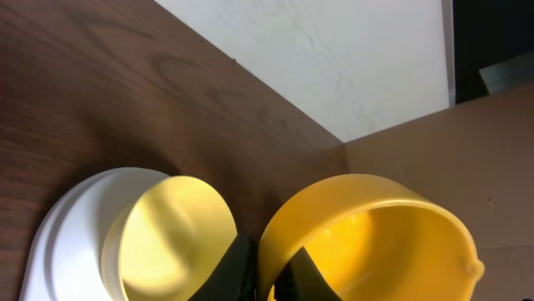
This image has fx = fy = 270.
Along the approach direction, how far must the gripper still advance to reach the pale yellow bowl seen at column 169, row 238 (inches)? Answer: About 4.8 in.
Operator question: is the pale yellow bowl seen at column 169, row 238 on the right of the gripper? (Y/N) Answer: N.
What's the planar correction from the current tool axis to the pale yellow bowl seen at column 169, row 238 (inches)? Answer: 3.7 in to the left / 4.5 in down.
